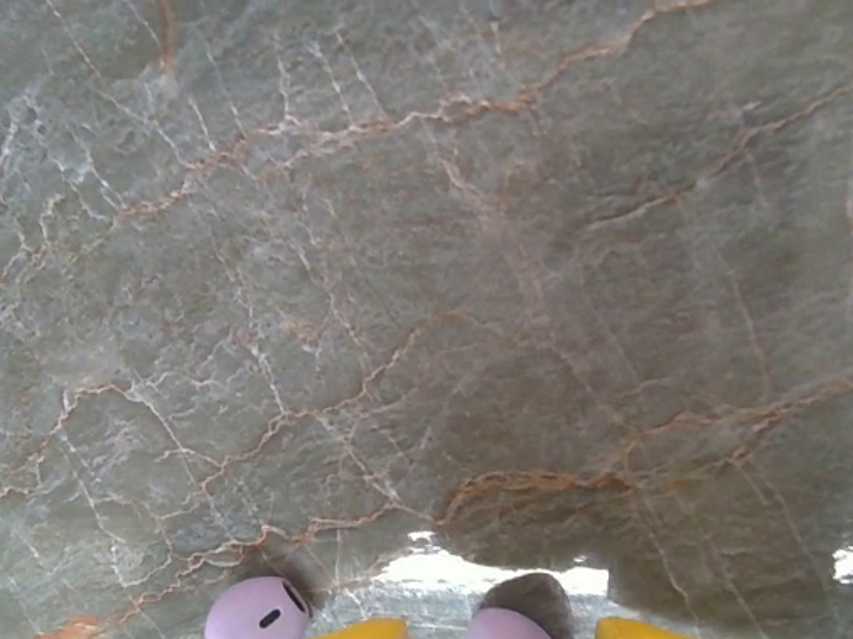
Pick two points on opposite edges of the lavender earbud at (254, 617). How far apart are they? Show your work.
True span: about 1.7 cm
Edges: (204, 634), (303, 601)
Span in pixels = sqrt((303 - 204)^2 + (634 - 601)^2) = 104 px
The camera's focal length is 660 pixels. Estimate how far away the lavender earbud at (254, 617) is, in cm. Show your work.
Distance = focal length * true span / span in pixels = 660 * 1.7 / 104 = 10.8 cm
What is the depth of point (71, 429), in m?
0.121
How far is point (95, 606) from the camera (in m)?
0.133
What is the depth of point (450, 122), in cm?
8.9
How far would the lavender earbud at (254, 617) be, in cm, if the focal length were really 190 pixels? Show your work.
Distance = focal length * true span / span in pixels = 190 * 1.7 / 104 = 3.1 cm
